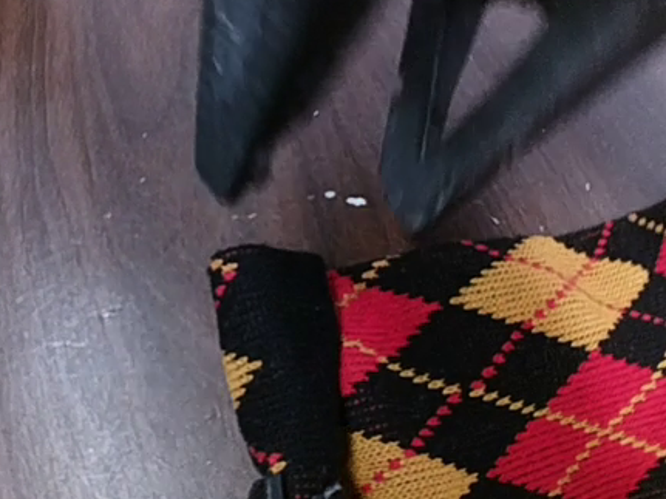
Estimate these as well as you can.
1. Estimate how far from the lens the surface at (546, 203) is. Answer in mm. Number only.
143
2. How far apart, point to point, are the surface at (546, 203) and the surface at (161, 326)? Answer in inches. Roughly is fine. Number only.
4
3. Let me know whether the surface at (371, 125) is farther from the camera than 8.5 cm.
yes
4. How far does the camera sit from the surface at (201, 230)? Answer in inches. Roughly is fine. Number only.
5
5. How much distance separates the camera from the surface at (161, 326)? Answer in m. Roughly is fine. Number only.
0.12
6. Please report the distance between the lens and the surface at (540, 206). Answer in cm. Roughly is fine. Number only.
14
